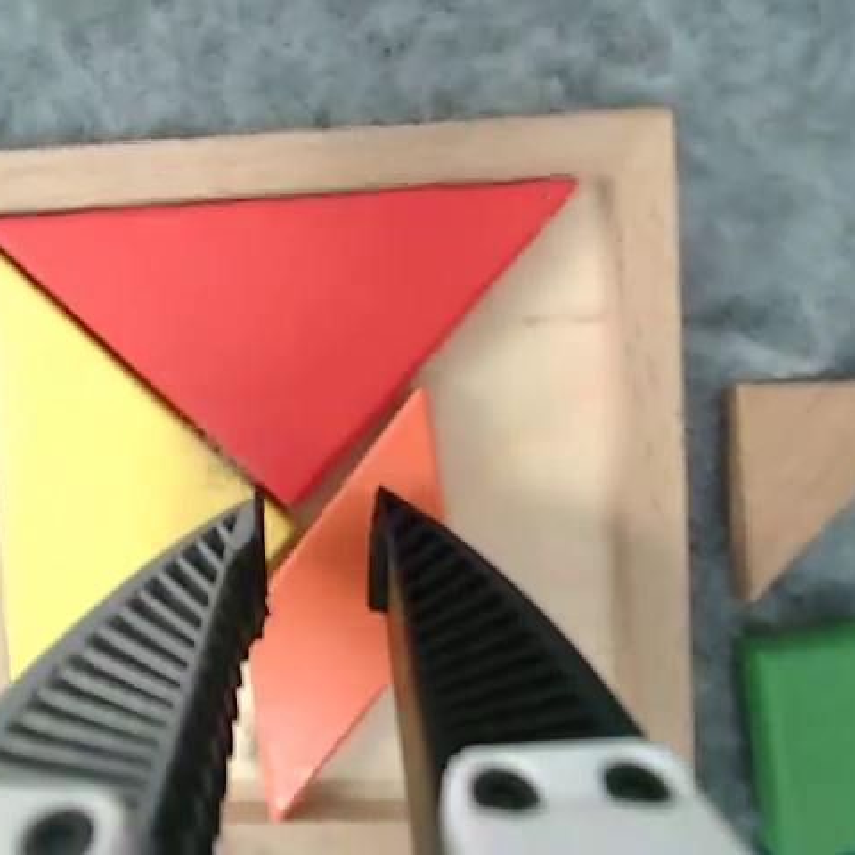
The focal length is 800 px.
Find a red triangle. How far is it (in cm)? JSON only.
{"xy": [282, 321], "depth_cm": 13.0}
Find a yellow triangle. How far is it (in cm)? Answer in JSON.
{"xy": [86, 483], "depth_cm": 13.3}
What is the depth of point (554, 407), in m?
0.14
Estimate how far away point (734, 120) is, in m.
0.14
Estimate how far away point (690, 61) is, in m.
0.14
